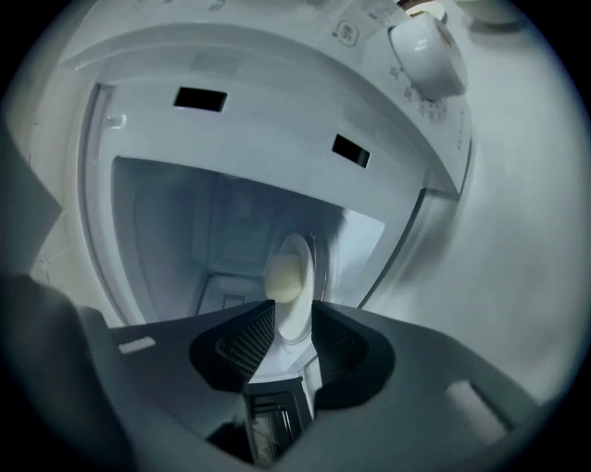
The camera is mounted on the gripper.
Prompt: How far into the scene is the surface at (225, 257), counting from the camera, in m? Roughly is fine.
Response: 0.36 m.

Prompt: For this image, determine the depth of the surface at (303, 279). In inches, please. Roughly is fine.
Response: 7 in.

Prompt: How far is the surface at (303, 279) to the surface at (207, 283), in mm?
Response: 284 mm.

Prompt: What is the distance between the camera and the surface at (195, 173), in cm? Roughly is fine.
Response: 22 cm.

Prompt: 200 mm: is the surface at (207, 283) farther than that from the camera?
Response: Yes.

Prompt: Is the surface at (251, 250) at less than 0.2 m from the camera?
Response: No.

